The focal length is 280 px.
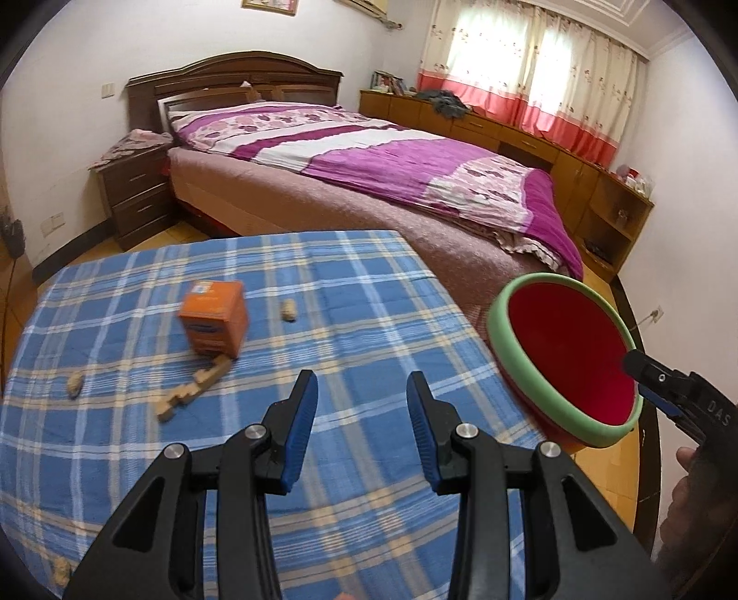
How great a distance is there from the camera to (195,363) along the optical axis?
0.206 m

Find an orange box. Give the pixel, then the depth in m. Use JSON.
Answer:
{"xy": [213, 316], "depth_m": 0.186}

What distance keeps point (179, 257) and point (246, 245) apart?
0.093 meters

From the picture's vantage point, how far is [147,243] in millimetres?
1220

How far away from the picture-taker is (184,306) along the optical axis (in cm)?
18.7

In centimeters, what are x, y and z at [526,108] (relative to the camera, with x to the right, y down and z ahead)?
(169.1, -207.8, 209.3)

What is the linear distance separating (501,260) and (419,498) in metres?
0.599

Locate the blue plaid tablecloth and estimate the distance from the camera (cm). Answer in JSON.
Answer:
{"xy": [338, 469], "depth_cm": 16.7}

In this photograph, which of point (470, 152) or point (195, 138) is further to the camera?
point (470, 152)

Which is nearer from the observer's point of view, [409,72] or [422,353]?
[422,353]

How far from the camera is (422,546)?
0.130 metres

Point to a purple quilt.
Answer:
[378, 153]

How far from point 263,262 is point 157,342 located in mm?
157

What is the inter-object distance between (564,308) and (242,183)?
1.049 m

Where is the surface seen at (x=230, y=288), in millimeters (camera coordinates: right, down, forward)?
(-105, -13, 203)

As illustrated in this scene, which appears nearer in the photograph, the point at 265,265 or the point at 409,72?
the point at 265,265

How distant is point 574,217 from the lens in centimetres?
202.9

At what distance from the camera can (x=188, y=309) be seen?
0.611 feet

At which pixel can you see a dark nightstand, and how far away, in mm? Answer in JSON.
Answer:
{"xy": [134, 194], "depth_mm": 1054}

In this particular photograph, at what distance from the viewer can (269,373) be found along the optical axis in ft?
0.703

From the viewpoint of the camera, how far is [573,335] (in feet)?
1.152
